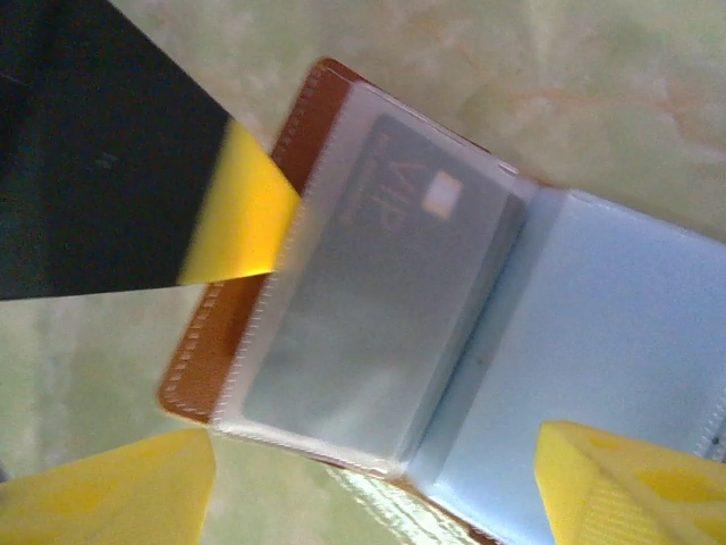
what depth is the point at (290, 61) at
Give it in centimetres. Leave out the unit. 17.3
what depth is the point at (450, 344) at
Give it in centimetres. Leave out the unit. 12.4
what depth is the dark credit card @ (386, 250) at
Give it in centimetres. Leave out the unit. 11.4
what depth is the point at (335, 89) at
Give it in centimetres. Leave out the unit. 11.8
what depth is the point at (410, 478) at
Give it in centimetres. Leave out the unit. 12.9
what depth is the point at (391, 39) at
Give it in centimetres. Leave out the unit. 15.9
Depth ordering question: the point at (278, 231) in front of the point at (180, 128) relative to the camera? No
how far is the point at (290, 61) from the dark credit card @ (386, 250) in real life
Give it in centimetres. Leave out the unit. 10.3
